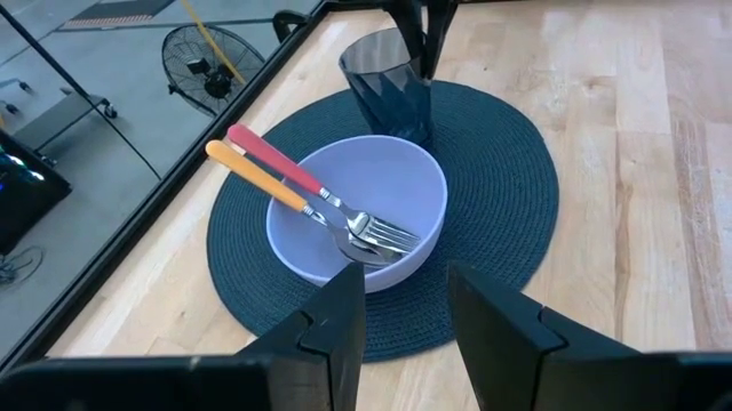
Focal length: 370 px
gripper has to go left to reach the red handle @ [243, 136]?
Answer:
Yes
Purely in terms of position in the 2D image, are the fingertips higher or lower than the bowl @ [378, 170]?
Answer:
Lower
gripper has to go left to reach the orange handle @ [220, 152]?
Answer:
Yes
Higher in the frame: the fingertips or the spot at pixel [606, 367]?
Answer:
The fingertips
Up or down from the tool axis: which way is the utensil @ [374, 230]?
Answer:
Down
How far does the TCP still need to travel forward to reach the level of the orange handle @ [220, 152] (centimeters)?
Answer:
~19.8 centimeters
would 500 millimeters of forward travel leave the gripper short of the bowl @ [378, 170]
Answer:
No
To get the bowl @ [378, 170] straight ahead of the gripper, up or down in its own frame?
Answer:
Down
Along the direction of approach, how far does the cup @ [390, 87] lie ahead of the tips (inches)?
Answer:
~10.4 inches
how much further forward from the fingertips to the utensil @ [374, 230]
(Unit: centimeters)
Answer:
~19.4 centimeters
